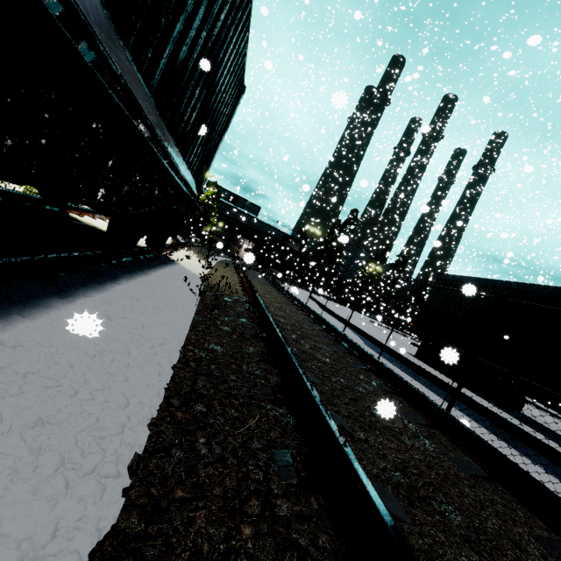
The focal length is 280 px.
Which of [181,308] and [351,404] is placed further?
[181,308]

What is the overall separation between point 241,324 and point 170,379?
1883mm

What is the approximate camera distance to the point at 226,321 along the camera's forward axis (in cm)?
370

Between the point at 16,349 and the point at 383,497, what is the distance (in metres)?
1.96

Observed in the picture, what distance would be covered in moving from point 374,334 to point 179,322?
41.1 feet

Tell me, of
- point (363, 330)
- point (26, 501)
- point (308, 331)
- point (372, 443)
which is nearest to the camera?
point (26, 501)

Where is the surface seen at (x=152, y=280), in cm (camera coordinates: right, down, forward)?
(-171, -1, 376)

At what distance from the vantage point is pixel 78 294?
7.07 ft

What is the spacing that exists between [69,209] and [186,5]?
5.63 metres

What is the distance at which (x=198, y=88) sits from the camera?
337 cm

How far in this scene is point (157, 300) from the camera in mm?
3117

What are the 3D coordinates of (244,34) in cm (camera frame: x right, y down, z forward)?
(-55, -380, 433)

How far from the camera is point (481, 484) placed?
2307 mm

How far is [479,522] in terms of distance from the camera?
5.73 ft

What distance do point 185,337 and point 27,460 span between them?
176cm

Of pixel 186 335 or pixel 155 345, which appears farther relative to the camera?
pixel 186 335

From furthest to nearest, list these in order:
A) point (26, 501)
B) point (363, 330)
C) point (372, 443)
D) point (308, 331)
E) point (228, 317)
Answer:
point (363, 330)
point (308, 331)
point (228, 317)
point (372, 443)
point (26, 501)

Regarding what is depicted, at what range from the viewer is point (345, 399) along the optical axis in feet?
9.27

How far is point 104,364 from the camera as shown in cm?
158

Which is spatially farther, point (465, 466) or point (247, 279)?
point (247, 279)

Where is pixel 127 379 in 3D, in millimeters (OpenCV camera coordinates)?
(-867, 564, 1590)

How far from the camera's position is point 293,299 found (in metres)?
10.6

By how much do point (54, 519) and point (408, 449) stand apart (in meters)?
2.40
